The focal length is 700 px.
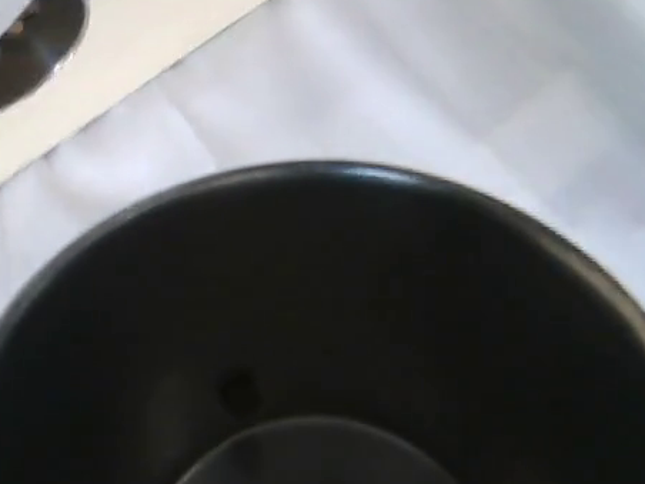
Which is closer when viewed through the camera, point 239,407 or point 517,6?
point 239,407

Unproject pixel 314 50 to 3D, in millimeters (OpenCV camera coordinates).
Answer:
(-7, -173, 640)

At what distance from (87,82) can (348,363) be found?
18.76 inches

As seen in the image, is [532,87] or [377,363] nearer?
[377,363]

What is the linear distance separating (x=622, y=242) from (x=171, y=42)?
0.408m

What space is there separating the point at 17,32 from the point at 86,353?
0.287 m

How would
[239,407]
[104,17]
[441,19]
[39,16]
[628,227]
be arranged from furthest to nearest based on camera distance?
[441,19] > [628,227] > [104,17] > [39,16] > [239,407]

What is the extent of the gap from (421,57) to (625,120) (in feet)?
0.603

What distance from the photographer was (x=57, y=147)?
58.1cm

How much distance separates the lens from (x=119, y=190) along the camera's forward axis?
1.893ft

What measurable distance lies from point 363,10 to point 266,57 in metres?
0.103

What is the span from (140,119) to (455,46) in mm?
289

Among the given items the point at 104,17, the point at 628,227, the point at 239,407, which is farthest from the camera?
the point at 628,227

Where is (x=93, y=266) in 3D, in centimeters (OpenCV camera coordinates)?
(-3.4, 0.4, 10.4)

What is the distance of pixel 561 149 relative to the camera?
24.21 inches

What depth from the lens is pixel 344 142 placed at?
614mm

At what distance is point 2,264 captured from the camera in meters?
0.548

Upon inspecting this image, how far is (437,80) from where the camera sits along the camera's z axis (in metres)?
0.634

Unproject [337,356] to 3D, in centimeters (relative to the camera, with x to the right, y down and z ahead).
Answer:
(0.3, 2.0, 12.4)

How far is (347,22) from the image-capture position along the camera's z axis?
0.651 meters

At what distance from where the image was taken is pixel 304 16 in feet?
2.133

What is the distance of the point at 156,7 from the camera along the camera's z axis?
0.526m

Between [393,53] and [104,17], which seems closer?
[104,17]
